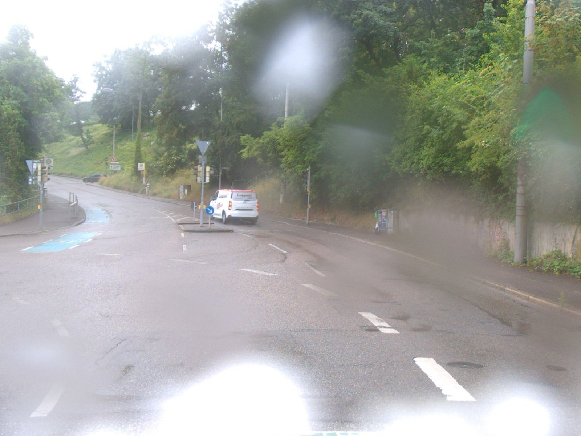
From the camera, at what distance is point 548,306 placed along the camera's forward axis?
9.94 m

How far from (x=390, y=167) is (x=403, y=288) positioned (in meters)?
15.1

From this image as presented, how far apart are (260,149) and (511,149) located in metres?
27.3

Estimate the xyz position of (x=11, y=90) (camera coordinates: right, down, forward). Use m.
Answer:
(-16.82, -7.32, 35.85)

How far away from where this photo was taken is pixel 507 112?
50.5 ft

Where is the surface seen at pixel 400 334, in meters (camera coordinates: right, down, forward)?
(1.42, 1.43, 7.53)

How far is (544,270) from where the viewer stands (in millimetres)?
14252

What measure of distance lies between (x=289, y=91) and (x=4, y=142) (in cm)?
1918

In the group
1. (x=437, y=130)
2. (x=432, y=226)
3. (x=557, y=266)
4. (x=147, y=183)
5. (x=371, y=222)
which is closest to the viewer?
(x=557, y=266)

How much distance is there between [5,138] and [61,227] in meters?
7.19

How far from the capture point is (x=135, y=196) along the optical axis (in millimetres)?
62944

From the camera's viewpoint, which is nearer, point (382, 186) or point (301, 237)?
point (301, 237)

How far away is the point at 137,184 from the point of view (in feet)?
237

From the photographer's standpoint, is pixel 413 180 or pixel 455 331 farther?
pixel 413 180

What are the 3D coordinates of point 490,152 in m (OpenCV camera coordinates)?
(5.85, -1.84, 16.96)

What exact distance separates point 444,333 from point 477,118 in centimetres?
1263

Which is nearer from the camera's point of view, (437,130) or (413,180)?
(437,130)

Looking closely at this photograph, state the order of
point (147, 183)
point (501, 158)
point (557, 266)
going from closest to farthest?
point (557, 266), point (501, 158), point (147, 183)

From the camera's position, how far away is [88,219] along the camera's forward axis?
35795 millimetres

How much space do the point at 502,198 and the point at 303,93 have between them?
18.5 metres

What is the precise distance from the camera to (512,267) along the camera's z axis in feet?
48.7

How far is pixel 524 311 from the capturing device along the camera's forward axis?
9.56m

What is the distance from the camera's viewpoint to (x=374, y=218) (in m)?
30.3
